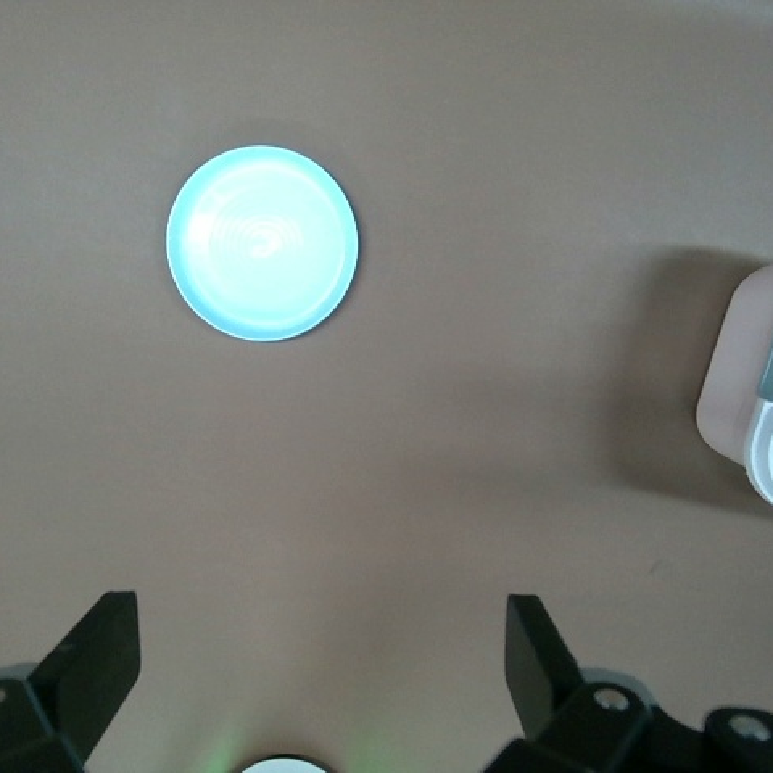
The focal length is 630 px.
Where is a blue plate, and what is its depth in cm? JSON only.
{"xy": [261, 229], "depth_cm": 60.9}
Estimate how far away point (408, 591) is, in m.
0.678
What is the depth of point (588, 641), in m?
0.688
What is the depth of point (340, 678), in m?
0.696
